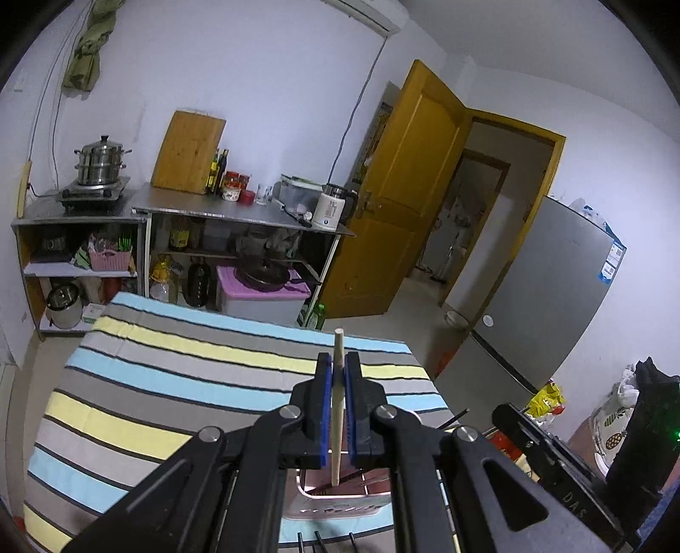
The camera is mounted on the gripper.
- which one closer to camera, pixel <402, 337> or pixel <328, 217>?
- Pixel <328, 217> is nearer the lens.
- Looking at this photo, what's the depth of pixel <457, 312>?
- Around 2.93 m.
- the camera and pixel <320, 185> more than 0.7 m apart? Answer yes or no.
- Yes
- Could you estimate how far pixel <327, 299> is from the camera?
- Roughly 1.83 m from the viewpoint.
